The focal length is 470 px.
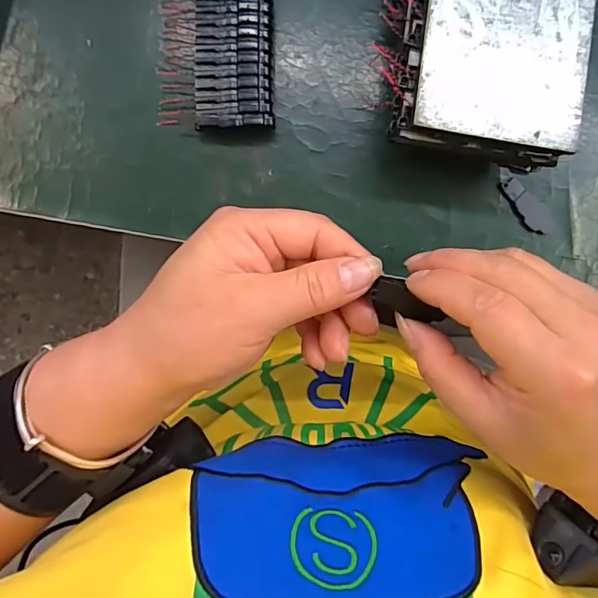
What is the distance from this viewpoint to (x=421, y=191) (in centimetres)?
25.9

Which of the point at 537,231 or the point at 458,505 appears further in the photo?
the point at 537,231

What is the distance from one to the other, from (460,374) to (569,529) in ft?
0.359

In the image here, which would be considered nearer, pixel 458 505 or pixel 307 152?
pixel 458 505

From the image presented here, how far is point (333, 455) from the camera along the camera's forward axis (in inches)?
9.86

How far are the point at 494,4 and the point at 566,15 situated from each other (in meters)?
0.035

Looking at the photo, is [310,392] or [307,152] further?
[310,392]

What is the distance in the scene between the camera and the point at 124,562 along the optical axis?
204 millimetres

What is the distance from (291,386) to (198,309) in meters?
0.145

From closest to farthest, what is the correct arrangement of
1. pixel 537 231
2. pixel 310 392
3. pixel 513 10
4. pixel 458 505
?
pixel 513 10
pixel 458 505
pixel 537 231
pixel 310 392

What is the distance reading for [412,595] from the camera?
0.204 meters

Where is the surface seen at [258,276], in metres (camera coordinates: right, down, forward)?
(-0.014, -0.010, 0.194)

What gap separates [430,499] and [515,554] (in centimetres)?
4.3

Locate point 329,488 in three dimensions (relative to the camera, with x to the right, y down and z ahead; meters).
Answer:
(0.017, 0.087, 0.232)

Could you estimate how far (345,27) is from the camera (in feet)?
0.816

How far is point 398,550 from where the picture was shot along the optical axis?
21.5 cm

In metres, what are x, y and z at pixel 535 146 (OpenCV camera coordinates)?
(0.110, -0.071, 0.199)

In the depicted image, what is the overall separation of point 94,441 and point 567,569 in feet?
0.730

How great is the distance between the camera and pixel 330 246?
0.677 feet

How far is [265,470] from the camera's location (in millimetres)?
234

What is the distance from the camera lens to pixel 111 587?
7.74 inches

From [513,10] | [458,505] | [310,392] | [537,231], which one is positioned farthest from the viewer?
[310,392]

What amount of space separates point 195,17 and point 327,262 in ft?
0.491
